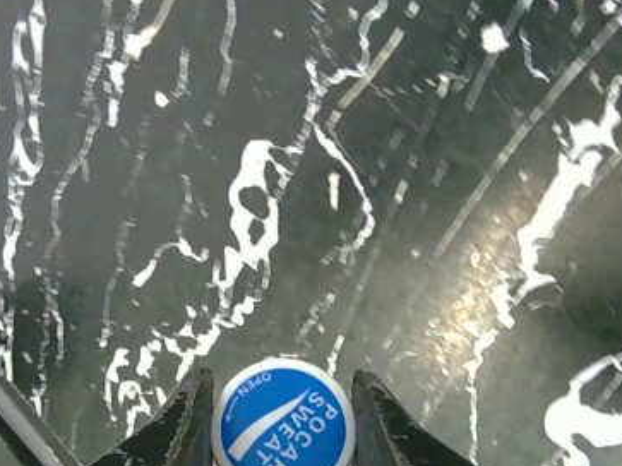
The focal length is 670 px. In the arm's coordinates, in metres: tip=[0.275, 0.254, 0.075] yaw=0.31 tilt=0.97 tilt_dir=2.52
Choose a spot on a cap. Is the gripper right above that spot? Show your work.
Cap: at (281, 425)
Spot straight below the gripper: (437, 345)
Gap right in the picture ≈ 0.013 m, ignoring height (the point only appears left of the landing spot because of the viewpoint)
Gap up in the picture ≈ -0.001 m
Picture right, in the arm's axes = (cos(yaw), sin(yaw)) = (cos(0.31), sin(0.31)) = (0.952, 0.305)
Picture up, in the arm's axes = (-sin(yaw), cos(yaw)) = (-0.305, 0.952)
Move = gap right × picture right + gap up × picture up = 0.013 × (0.952, 0.305) + (-0.001) × (-0.305, 0.952) = (0.013, 0.003) m
Goal = tip + move = (0.275, 0.254) + (0.013, 0.003) = (0.288, 0.257) m
Distance to move = √(0.013² + 0.003²) = 0.013 m
Lined up (within 0.02 m)? 0.013 < 0.02, so yes
